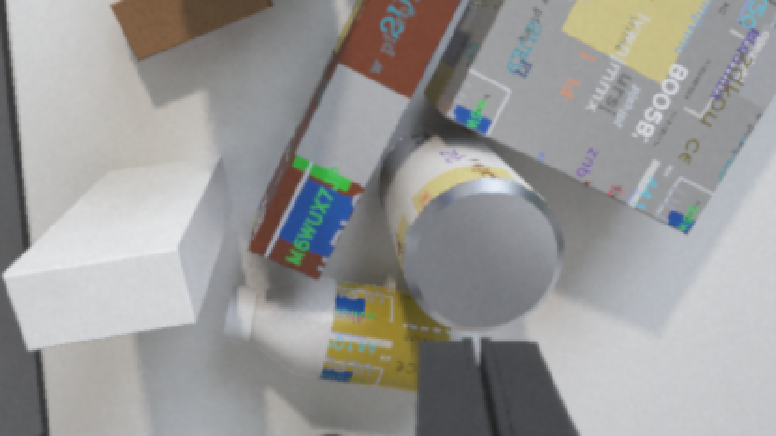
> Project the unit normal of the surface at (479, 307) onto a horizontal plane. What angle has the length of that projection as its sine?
0 degrees
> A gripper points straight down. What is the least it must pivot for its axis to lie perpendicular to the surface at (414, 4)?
0 degrees
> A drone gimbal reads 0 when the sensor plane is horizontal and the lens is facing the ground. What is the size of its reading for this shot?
18 degrees
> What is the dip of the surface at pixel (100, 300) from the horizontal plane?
0 degrees
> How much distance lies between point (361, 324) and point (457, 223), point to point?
11.1 centimeters
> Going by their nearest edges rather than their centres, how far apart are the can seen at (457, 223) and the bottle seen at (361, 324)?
2.4 centimeters
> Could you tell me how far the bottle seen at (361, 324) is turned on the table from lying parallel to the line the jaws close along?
12 degrees
